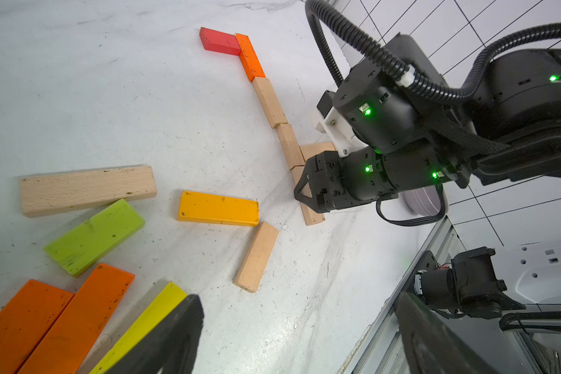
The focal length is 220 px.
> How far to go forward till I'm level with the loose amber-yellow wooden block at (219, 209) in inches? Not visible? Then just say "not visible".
5.9 in
